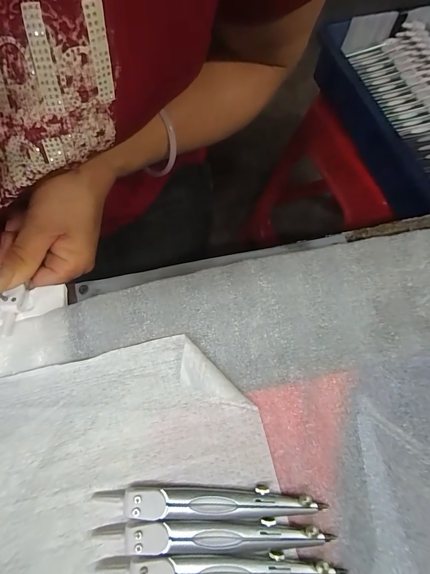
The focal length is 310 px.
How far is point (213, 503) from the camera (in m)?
0.17
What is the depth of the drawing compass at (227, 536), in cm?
17.2
